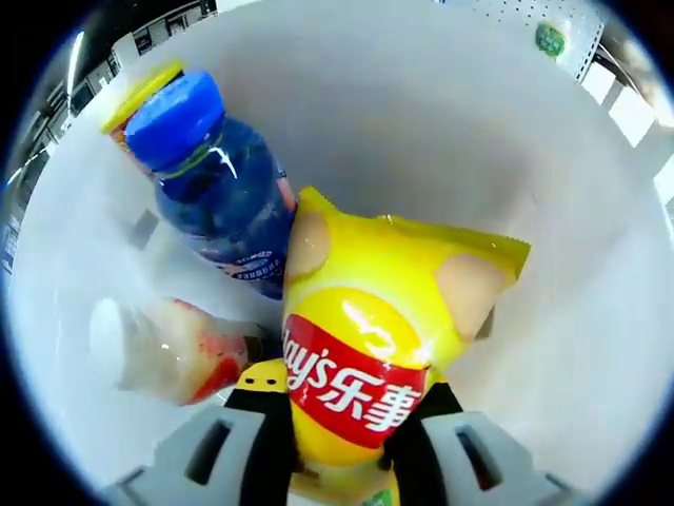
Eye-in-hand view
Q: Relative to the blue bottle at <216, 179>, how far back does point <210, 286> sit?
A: Estimated 155 mm.
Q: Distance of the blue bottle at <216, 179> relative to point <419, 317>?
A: Somewhere around 84 mm.
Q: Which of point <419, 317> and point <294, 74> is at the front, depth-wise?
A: That would be point <419, 317>.
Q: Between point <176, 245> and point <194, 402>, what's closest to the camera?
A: Point <194, 402>, I think.
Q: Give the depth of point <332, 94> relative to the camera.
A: 112 mm, roughly.
